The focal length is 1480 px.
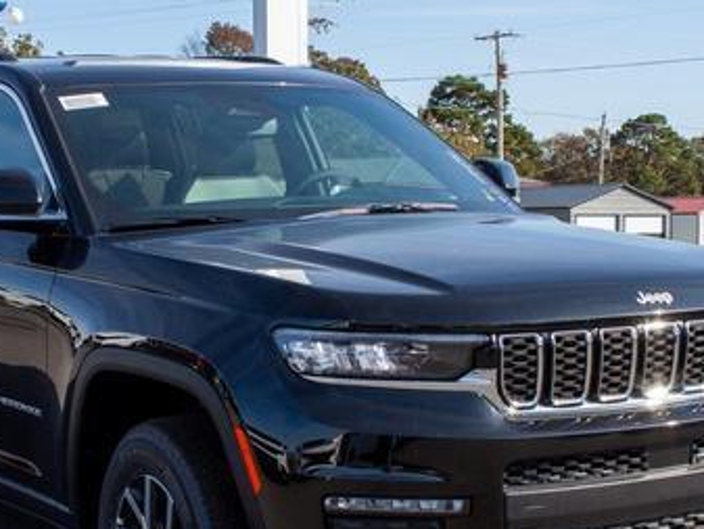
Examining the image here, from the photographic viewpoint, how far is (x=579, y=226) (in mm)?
4972

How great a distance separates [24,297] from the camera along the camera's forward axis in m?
4.64

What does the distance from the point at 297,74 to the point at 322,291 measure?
2295 mm

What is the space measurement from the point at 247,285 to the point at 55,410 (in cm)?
102

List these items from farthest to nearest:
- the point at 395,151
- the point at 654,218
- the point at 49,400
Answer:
the point at 654,218, the point at 395,151, the point at 49,400

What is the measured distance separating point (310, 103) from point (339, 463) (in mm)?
2322

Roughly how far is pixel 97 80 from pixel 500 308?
6.85ft

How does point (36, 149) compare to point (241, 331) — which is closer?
point (241, 331)

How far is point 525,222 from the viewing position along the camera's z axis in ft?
16.0

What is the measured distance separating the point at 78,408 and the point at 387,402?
1212 millimetres

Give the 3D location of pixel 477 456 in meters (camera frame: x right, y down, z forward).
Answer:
(0.30, 0.46, 3.54)

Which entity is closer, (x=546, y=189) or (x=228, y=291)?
(x=228, y=291)

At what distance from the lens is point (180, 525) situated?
13.1ft

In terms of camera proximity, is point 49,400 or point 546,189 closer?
point 49,400

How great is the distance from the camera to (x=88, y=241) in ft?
14.7

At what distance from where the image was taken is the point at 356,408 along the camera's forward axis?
3.54m

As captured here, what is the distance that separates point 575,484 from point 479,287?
0.54 metres

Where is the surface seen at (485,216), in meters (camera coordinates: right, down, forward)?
(0.45, -0.16, 5.01)

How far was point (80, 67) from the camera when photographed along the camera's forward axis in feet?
17.1

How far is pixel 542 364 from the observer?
3.66 metres

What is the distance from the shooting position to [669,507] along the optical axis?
3812mm

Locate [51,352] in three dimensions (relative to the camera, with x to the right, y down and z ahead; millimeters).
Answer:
(-924, 269, 4502)

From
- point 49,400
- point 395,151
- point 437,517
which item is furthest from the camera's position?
point 395,151
